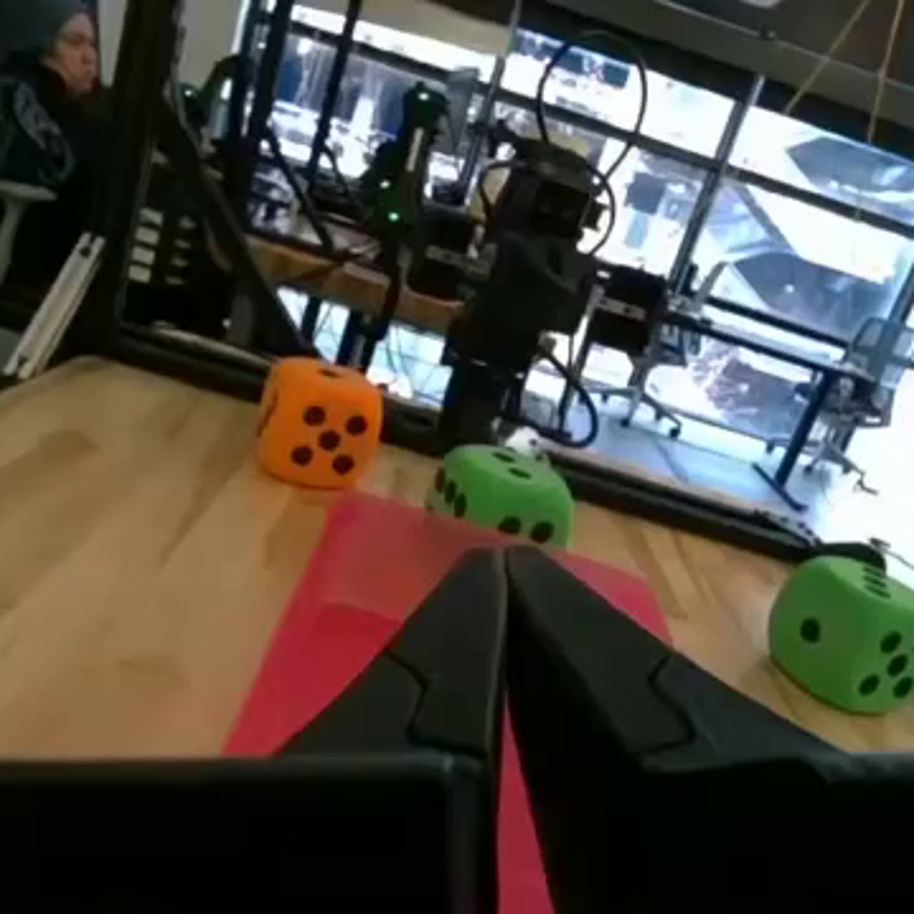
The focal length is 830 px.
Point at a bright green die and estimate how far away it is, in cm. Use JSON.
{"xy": [854, 625], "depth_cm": 53.0}
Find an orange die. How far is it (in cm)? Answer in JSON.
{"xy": [323, 402], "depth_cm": 60.6}
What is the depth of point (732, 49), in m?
4.193
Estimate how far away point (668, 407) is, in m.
4.561
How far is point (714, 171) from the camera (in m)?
4.361
